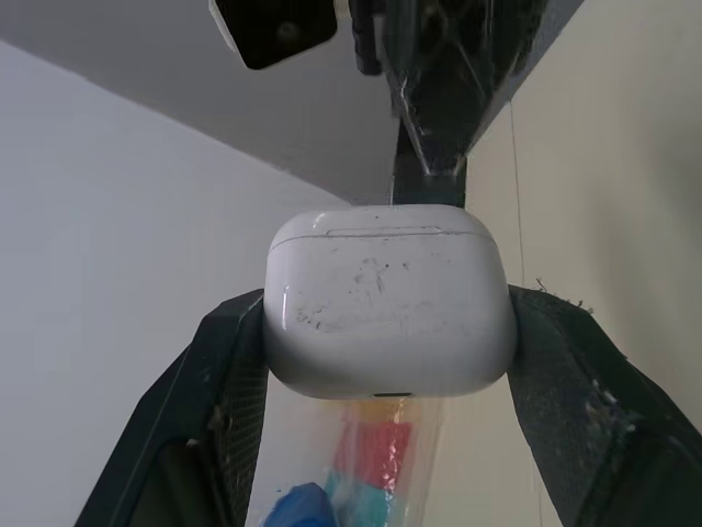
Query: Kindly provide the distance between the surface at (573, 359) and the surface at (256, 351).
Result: ~5.6 centimetres
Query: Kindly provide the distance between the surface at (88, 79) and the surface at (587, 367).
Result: ~105.1 centimetres
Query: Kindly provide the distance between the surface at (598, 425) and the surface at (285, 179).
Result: ~95.8 centimetres
